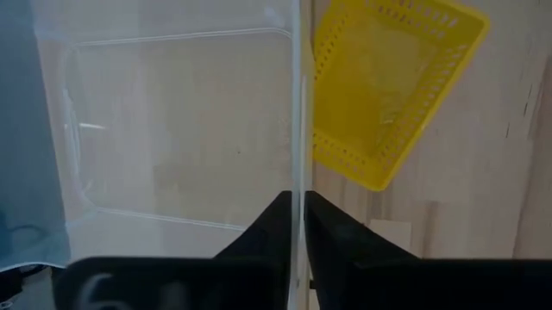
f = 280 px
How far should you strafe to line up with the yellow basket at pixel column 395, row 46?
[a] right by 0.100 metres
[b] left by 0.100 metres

a

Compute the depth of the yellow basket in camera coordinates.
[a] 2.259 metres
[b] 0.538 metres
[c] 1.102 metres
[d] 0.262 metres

d

